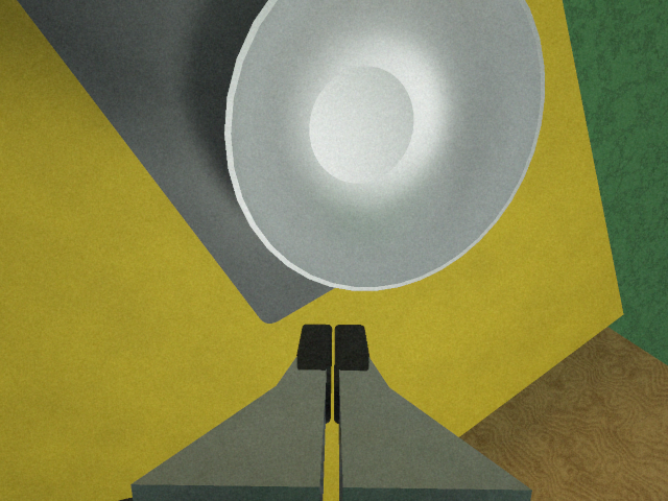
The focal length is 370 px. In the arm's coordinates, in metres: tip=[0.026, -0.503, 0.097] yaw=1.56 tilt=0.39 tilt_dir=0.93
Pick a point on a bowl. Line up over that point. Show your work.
Bowl: pixel (382, 132)
Where the gripper would land: (264, 196)
Offset right in the image ≈ 0.093 m
Offset up in the image ≈ 0.032 m
Image right, in the arm's axes = (cos(yaw), sin(yaw)) = (cos(1.56), sin(1.56)) = (0.011, 1.000)
Image up, in the arm's axes = (-sin(yaw), cos(yaw)) = (-1.000, 0.011)
Move = offset right * image right + offset up * image up = 0.093 * (0.011, 1.000) + 0.032 * (-1.000, 0.011) = (-0.031, 0.093) m
Target = tip + move = (0.026, -0.503) + (-0.031, 0.093) = (-0.005, -0.410) m
Length of the move = sqrt((-0.031)^2 + 0.093^2) = 0.098 m
Lined up before moving (within 0.02 m)? 0.098 >= 0.02, so no
